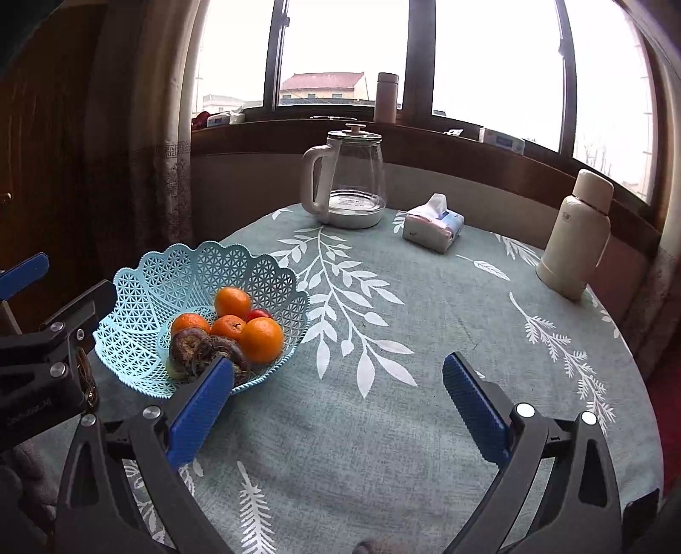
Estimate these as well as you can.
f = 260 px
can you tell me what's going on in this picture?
a robot's grippers are reaching over a table by a window, with a blue basket of fruit, a glass pitcher, a tissue pack and a thermos on it.
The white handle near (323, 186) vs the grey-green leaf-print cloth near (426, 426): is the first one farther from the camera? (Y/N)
Y
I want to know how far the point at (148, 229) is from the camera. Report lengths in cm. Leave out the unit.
91.8
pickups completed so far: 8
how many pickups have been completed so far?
8 pickups have been completed so far.
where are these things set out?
on a cloth-covered table by a window
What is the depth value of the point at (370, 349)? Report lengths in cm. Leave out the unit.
26.3
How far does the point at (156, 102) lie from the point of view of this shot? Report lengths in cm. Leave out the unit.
65.6
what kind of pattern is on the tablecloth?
white leafy branches
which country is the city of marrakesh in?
morocco
